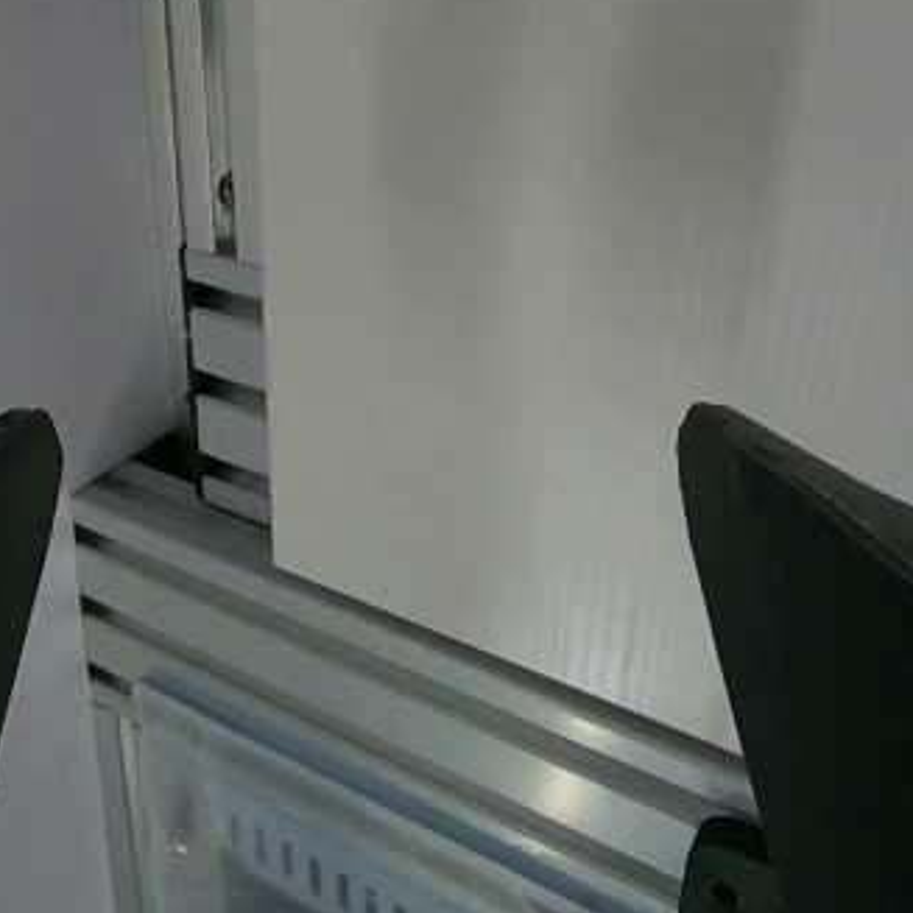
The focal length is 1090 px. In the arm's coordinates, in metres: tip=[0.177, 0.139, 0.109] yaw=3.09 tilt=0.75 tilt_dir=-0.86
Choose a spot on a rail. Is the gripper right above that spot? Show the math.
Rail: pixel (375, 640)
Spot straight below the gripper: (621, 249)
Offset right in the image ≈ -0.064 m
Offset up in the image ≈ -0.126 m
Image right, in the arm's axes = (cos(yaw), sin(yaw)) = (cos(3.09), sin(3.09)) = (-0.999, 0.052)
Image up, in the arm's axes = (-sin(yaw), cos(yaw)) = (-0.052, -0.999)
Move = offset right * image right + offset up * image up = -0.064 * (-0.999, 0.052) + (-0.126) * (-0.052, -0.999) = (0.070, 0.123) m
Target = tip + move = (0.177, 0.139) + (0.070, 0.123) = (0.247, 0.262) m
Length of the move = sqrt(0.070^2 + 0.123^2) = 0.142 m
Lined up (within 0.02 m)? 0.142 >= 0.02, so no
